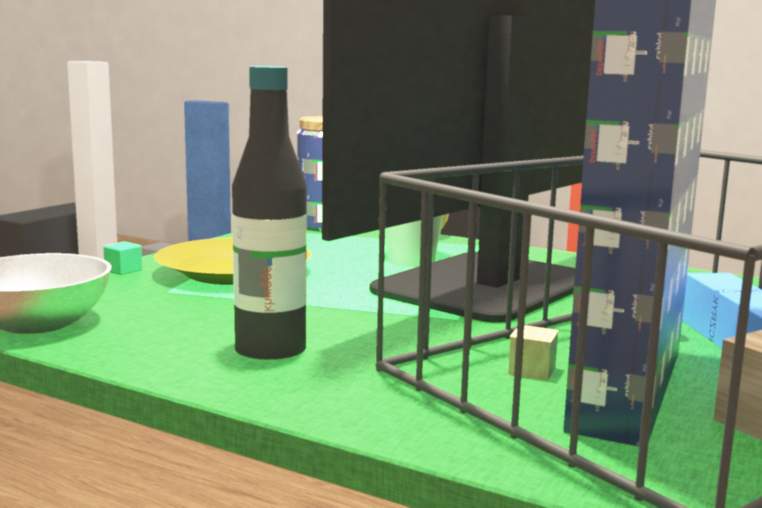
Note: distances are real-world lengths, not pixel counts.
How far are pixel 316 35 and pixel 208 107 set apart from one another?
1.299 m

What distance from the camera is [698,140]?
0.663 metres

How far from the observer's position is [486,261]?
89.3cm

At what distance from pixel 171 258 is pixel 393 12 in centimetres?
39.6

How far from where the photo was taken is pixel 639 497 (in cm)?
49.0

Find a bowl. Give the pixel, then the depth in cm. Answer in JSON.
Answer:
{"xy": [49, 301], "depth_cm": 71.8}

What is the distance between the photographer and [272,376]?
0.666m

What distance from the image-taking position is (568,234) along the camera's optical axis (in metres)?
2.251

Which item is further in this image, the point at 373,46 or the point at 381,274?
the point at 373,46

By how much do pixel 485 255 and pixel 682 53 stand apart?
41.4 centimetres

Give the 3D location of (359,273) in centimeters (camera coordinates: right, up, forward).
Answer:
(-2.4, -2.2, 97.6)

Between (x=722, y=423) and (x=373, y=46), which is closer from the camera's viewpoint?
(x=722, y=423)

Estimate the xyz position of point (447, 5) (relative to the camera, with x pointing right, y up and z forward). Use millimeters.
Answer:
(60, 226, 789)

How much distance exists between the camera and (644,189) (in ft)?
1.724

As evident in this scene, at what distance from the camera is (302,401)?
0.621 metres

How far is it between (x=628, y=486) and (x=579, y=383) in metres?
0.064

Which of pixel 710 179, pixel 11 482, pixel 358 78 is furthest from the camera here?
pixel 710 179

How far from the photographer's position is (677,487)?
1.668 ft

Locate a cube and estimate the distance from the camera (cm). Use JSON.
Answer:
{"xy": [536, 352], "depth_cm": 66.9}
